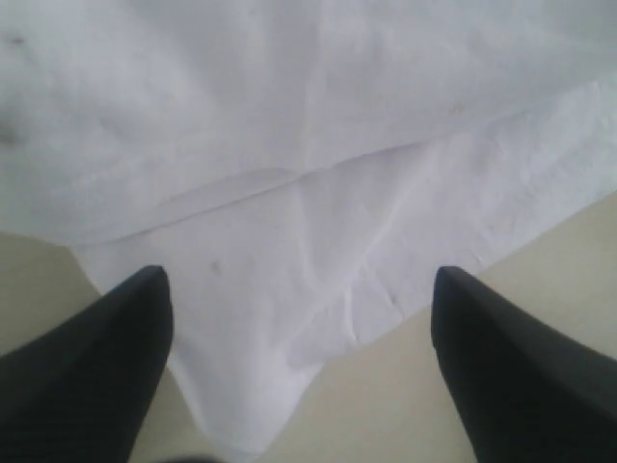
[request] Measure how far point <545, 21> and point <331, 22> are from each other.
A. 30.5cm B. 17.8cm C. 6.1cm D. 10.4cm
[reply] D
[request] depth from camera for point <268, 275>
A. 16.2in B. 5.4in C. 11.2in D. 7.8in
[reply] D
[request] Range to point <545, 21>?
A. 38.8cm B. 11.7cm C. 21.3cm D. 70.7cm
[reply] C
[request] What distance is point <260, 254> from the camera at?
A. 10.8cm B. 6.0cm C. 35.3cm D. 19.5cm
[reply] D
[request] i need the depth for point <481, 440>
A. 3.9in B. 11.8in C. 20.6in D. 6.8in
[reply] A
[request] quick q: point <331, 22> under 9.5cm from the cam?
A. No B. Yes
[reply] A
